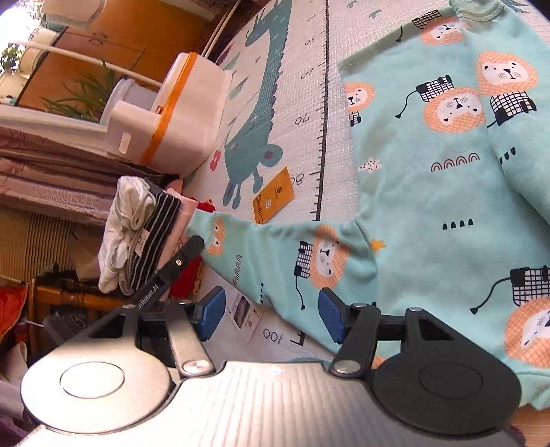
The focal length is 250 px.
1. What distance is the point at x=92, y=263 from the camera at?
62.5 centimetres
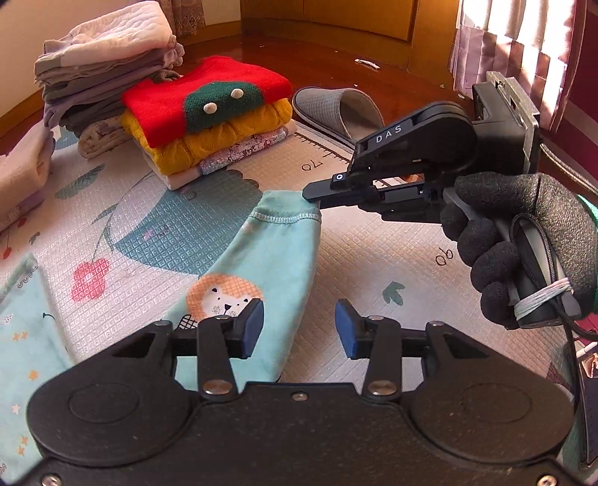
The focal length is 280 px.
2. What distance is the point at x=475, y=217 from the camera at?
14.8 centimetres
